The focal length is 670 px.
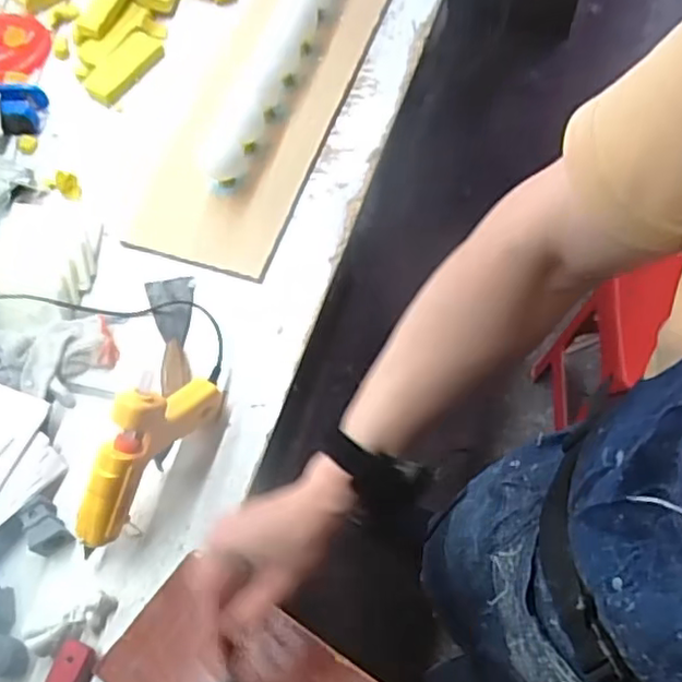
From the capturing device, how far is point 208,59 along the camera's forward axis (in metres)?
1.053

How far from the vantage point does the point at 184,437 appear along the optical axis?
0.694 m

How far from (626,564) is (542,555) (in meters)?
0.100

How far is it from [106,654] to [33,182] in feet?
1.864

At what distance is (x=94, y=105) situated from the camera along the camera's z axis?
0.980 metres

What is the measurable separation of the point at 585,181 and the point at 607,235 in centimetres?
3.0

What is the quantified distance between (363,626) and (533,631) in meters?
0.953

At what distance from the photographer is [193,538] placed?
0.660m

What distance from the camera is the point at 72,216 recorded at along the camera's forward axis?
0.898 metres

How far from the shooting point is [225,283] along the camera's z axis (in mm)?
818

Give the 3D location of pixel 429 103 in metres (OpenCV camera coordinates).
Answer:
(0.245, -0.607, 2.025)

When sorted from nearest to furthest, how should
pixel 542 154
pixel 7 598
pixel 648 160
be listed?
pixel 648 160, pixel 7 598, pixel 542 154

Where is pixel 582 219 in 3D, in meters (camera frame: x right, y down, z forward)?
(0.130, -0.058, 0.382)

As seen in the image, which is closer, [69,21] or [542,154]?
[69,21]

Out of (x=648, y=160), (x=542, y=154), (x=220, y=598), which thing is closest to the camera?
(x=648, y=160)

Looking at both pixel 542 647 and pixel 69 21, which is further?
pixel 69 21

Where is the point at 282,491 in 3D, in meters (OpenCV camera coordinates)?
(-0.043, 0.116, 0.482)

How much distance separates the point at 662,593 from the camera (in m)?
0.332

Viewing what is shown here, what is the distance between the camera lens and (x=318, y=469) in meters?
0.485

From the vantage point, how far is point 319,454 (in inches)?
19.49

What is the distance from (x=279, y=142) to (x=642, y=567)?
0.726 m

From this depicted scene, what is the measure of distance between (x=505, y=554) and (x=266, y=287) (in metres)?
0.421

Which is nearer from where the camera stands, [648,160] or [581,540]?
[648,160]
